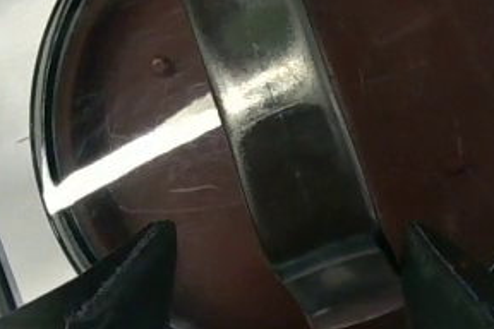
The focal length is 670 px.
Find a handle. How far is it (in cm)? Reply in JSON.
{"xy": [304, 184], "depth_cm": 12.3}
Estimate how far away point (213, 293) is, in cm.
16.4
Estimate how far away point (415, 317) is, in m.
0.13
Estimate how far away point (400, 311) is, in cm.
15.7
